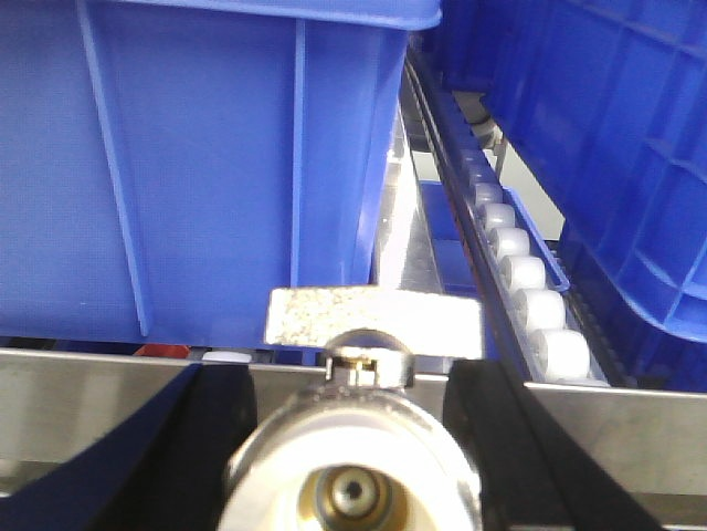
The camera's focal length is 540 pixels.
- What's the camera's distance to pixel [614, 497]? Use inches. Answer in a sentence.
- The distance from the camera to pixel [614, 497] is 2.7 inches.
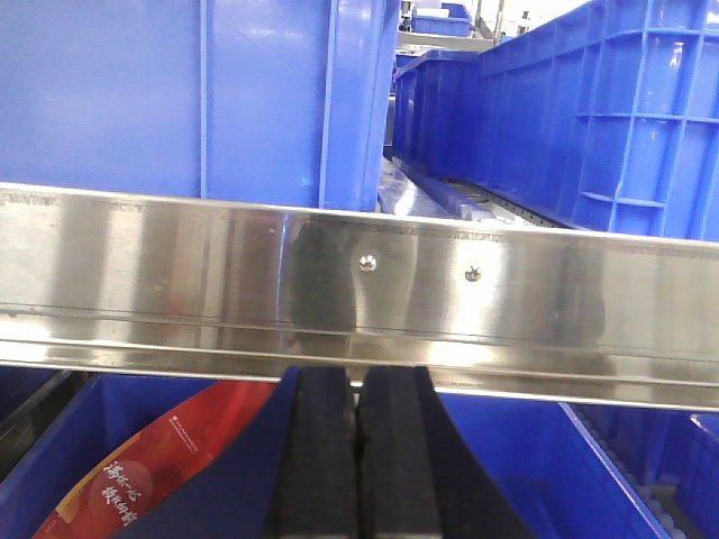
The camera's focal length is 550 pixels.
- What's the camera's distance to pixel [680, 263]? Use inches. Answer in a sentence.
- The distance from the camera to pixel [680, 263] is 11.5 inches.
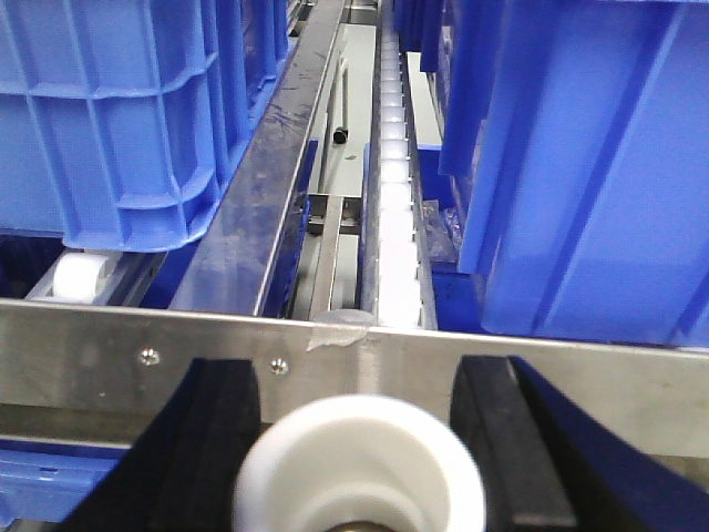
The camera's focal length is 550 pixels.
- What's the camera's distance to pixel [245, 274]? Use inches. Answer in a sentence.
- The distance from the camera to pixel [245, 274] is 10.7 inches.
